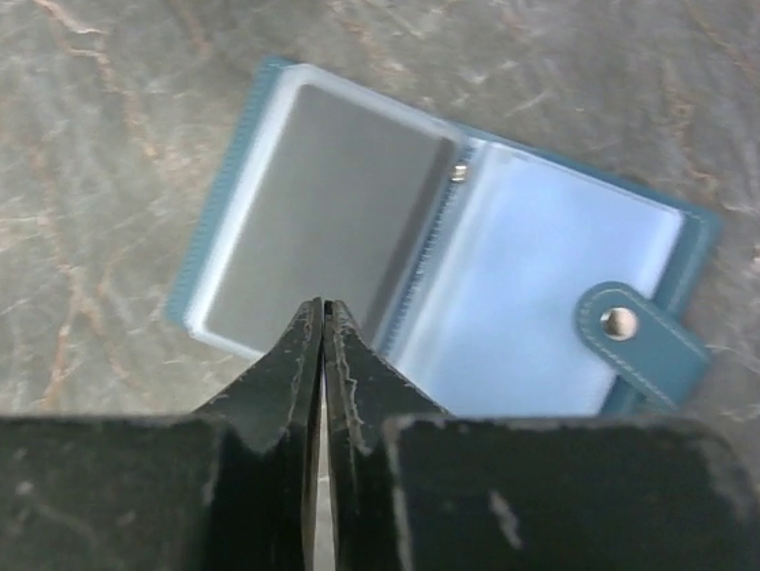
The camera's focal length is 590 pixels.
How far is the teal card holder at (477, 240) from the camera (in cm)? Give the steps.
Physical size ≈ 16.7 cm
Edge pixels: (211, 186), (706, 366)
Size in pixels = √((706 - 211)² + (366 - 186)²) = 527 px
Distance = focal length × physical size / size in pixels = 590 × 16.7 / 527 = 18.7 cm
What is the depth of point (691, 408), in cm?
18.2
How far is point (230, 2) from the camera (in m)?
0.219
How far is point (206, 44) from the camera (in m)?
0.221
